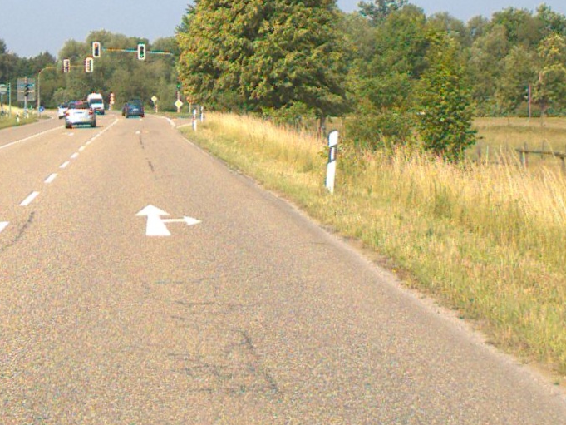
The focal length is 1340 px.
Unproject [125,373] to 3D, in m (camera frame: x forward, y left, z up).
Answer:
(7.55, 0.88, -0.86)

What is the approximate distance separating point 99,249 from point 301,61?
62.1 metres

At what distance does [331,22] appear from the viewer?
7815 centimetres

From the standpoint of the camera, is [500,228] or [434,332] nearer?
[434,332]

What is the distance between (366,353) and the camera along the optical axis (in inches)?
328

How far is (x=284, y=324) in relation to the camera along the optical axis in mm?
9332

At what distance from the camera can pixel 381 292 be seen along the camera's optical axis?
11.1 metres

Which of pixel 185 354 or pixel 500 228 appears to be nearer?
pixel 185 354

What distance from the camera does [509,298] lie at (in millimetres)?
10212

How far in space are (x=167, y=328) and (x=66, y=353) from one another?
105cm

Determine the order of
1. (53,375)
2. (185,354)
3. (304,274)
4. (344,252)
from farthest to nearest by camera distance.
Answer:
(344,252), (304,274), (185,354), (53,375)

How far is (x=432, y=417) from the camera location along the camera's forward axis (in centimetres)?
680

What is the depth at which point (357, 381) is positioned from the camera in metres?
7.66

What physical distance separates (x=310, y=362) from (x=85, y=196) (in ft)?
45.4

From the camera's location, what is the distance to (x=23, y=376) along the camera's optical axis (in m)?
7.43

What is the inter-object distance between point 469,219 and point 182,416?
39.5ft

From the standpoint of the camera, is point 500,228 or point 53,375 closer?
point 53,375

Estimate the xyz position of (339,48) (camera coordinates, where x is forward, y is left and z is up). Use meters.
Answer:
(78.43, -3.27, 9.09)

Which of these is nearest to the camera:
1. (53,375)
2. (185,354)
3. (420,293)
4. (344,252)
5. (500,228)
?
(53,375)

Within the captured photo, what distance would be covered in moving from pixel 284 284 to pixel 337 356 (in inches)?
127

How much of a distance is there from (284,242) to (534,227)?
2851mm

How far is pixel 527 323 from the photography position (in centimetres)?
934

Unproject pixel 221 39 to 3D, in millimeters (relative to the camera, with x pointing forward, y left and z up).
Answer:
(77067, 3537, 9466)
